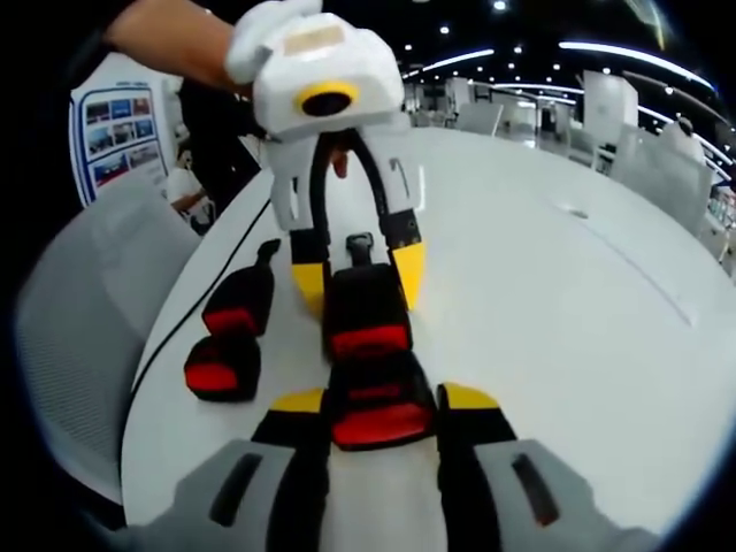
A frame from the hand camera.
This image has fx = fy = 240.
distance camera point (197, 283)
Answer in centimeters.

24.3 centimeters

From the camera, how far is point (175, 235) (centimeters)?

30.0 centimeters

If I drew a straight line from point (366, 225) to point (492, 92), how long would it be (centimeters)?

662.2 centimeters

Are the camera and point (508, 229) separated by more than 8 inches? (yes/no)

yes

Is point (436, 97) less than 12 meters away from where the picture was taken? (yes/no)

yes

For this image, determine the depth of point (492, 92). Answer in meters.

4.083 meters

